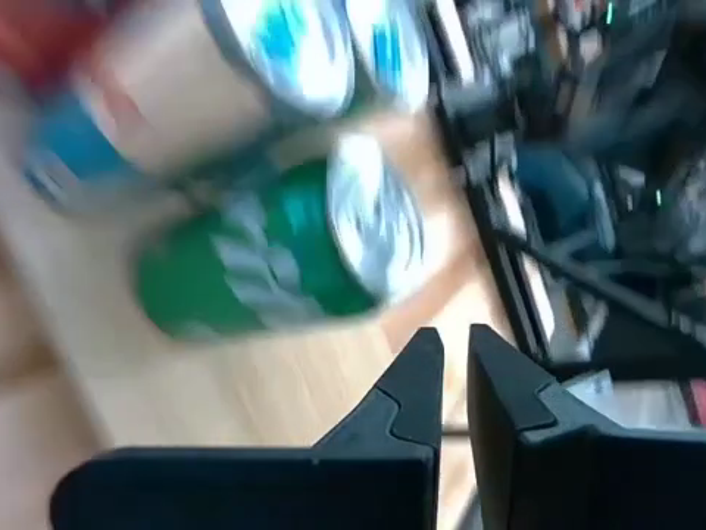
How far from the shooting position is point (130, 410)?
8.64 inches

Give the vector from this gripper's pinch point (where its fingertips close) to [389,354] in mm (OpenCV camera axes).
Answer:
(7, 48, 255)

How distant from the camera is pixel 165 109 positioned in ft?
0.486

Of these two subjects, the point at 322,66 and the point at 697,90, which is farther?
the point at 697,90

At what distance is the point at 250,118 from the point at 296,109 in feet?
0.048

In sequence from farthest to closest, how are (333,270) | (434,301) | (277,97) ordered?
(434,301) → (333,270) → (277,97)

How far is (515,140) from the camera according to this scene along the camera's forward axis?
59.8 cm

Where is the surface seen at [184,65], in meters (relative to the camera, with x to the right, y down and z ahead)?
(-0.046, -0.055, 0.136)

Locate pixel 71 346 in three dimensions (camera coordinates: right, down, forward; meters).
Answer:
(-0.116, 0.034, 0.208)

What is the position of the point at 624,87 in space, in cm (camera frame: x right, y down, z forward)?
(17.9, -11.7, 29.7)

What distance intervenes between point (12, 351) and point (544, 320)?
2.182 feet

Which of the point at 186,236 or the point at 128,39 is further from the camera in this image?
the point at 186,236

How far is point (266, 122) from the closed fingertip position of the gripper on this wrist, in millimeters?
87

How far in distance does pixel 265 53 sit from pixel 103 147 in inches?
2.91

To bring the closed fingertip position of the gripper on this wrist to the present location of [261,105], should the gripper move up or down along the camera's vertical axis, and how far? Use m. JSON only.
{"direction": "up", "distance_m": 0.065}

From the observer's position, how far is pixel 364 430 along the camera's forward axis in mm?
62

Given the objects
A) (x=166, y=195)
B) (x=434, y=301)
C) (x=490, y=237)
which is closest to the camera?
(x=166, y=195)

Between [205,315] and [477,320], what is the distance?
432mm

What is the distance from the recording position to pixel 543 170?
6.000 ft

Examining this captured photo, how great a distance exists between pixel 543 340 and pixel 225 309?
593 mm

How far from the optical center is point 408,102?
0.601ft

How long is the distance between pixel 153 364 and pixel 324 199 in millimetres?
125

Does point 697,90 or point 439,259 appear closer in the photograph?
point 697,90

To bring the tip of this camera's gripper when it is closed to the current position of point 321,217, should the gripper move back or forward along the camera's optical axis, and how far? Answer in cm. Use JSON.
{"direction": "forward", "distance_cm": 6.0}

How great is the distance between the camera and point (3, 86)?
19.2cm

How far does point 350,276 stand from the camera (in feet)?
0.555

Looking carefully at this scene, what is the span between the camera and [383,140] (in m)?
0.500
